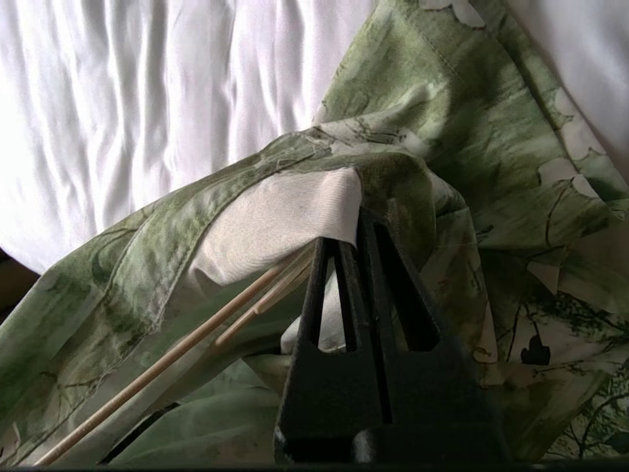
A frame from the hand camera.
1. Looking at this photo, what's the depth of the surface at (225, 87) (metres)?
About 0.312 metres from the camera.
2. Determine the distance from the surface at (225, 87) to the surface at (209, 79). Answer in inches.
Estimated: 0.6 inches.
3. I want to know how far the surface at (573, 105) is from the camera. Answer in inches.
Roughly 7.9 inches from the viewpoint.
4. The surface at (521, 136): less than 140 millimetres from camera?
No.
